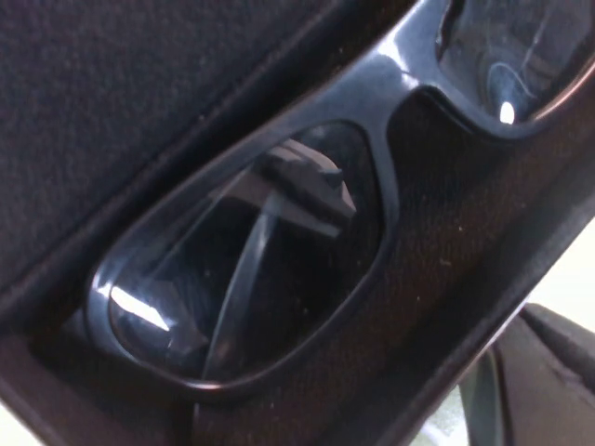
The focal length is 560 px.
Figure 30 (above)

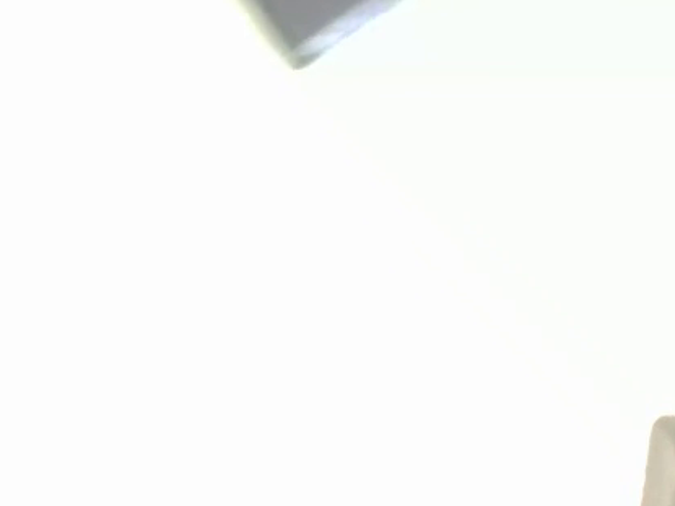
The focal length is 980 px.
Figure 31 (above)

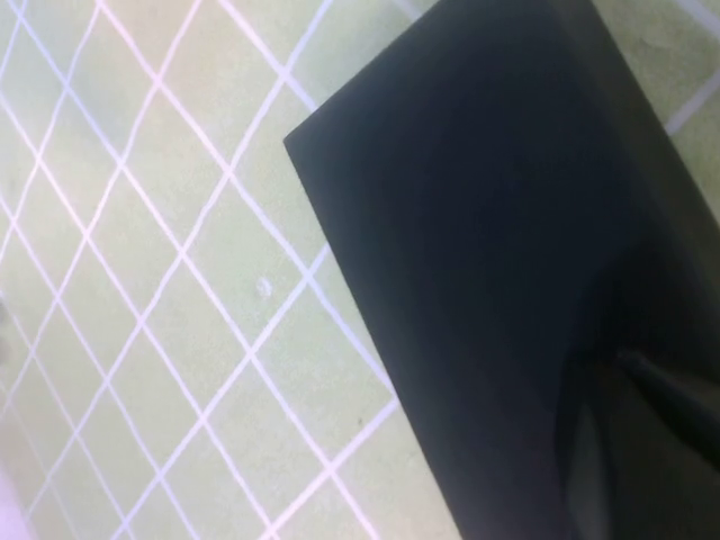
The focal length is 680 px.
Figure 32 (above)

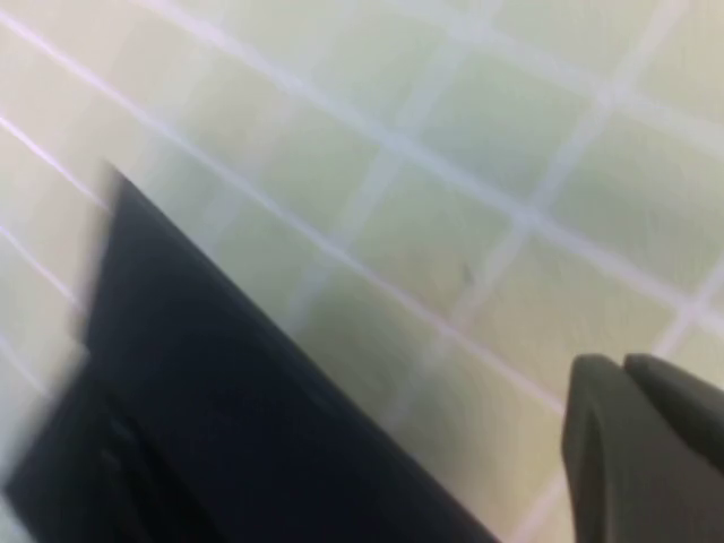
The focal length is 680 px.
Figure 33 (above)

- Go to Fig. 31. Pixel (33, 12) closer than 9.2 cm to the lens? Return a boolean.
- false
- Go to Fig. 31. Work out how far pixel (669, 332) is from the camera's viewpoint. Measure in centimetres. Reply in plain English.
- Looks like 20.6 cm.
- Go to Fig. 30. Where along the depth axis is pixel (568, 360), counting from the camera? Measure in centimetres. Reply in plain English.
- 8.9 cm or so.
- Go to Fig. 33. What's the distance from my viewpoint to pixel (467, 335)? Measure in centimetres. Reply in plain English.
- 21.3 cm or so.
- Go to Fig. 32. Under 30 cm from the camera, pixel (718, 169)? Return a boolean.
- true
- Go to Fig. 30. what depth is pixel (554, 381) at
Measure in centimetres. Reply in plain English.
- Roughly 8.4 cm.
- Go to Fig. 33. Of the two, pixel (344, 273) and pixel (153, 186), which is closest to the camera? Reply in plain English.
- Pixel (344, 273) is closer to the camera.
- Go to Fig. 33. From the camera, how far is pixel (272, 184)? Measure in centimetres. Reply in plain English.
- Approximately 25.5 cm.
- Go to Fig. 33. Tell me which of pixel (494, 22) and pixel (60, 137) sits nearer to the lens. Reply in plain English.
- That would be pixel (494, 22).
